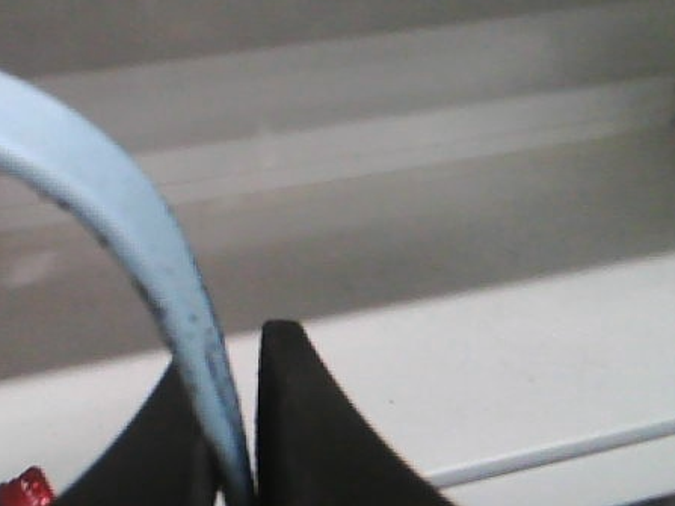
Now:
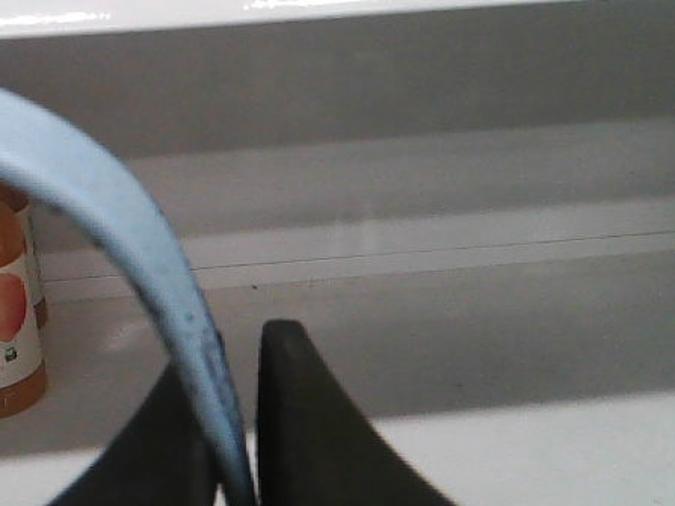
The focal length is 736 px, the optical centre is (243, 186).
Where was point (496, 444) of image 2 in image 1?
[385, 341]
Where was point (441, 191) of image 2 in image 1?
[330, 101]
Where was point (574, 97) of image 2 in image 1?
[454, 1]
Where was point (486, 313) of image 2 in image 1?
[376, 218]
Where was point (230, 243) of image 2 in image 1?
hidden
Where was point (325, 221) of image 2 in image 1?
[217, 138]
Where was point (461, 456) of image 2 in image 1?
[353, 355]
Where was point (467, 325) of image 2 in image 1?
[358, 231]
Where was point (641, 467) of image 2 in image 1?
[517, 350]
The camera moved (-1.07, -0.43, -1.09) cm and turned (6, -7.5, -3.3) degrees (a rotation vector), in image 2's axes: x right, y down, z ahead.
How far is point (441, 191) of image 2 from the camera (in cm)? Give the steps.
In image 1: (330, 101)
Lens distortion: small
With the camera's turn undone = (330, 101) rotated by (-6, 7.5, 3.3) degrees = (432, 185)
Parallax in x = 432 - 441 = -9 px, too small to triangulate
Estimated depth ~ 65.4 cm
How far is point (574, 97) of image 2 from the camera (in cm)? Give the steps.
In image 1: (454, 1)
Lens distortion: small
With the camera's turn undone = (454, 1) rotated by (-6, 7.5, 3.3) degrees = (566, 90)
Parallax in x = 566 - 574 = -8 px, too small to triangulate
Estimated depth ~ 62.9 cm
